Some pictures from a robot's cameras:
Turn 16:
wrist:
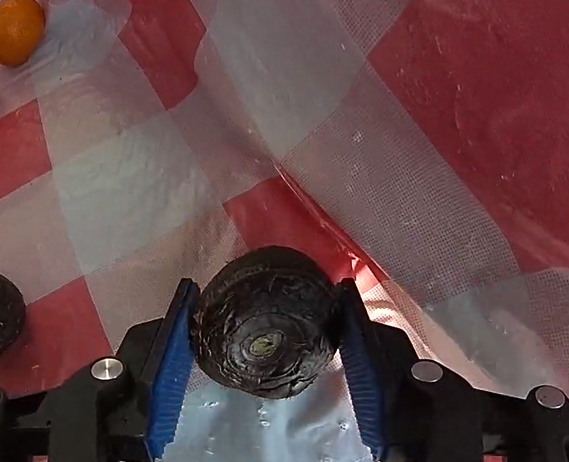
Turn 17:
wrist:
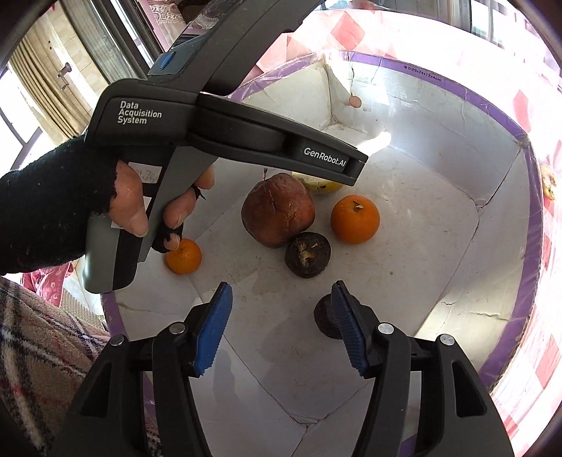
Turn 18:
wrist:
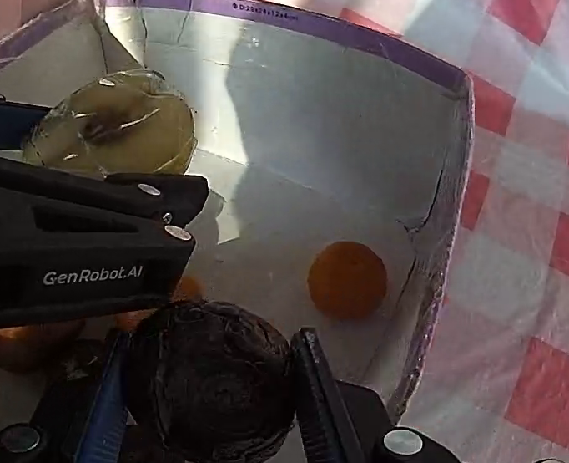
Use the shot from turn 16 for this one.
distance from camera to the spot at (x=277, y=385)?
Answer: 4.0 inches
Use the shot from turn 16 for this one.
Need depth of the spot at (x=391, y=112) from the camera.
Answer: 3.3 inches
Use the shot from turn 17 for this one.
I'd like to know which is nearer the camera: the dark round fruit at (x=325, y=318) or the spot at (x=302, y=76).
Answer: the dark round fruit at (x=325, y=318)
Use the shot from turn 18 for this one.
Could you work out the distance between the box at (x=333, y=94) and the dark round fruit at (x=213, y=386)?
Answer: 8.3 inches
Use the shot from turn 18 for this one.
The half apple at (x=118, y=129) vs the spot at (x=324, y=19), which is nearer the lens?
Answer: the half apple at (x=118, y=129)
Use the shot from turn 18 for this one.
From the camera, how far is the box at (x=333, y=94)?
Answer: 11.1 inches
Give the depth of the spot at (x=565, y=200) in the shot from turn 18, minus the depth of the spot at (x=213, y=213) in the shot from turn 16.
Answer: 7.5 inches
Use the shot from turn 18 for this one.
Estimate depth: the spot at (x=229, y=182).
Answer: 13.3 inches
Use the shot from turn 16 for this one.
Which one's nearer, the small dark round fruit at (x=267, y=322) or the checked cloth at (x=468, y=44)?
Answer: the checked cloth
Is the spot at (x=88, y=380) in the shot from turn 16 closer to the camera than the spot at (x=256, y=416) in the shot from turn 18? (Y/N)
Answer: Y
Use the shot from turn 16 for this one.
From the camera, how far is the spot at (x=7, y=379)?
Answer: 4.7 inches
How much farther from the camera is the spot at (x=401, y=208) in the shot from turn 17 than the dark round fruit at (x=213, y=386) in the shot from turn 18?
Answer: 3.7 inches
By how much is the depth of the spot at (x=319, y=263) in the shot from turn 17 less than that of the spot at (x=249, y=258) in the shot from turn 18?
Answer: 4.7 inches
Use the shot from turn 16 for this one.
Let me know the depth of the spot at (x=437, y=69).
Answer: 2.6 inches
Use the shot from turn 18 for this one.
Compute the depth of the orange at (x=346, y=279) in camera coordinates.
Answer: 10.3 inches
